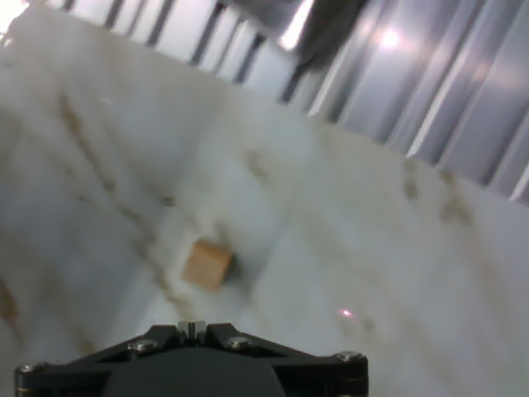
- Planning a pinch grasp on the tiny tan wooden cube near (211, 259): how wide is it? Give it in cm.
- 3.0 centimetres.
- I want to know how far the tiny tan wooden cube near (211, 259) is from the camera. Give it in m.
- 0.378 metres.
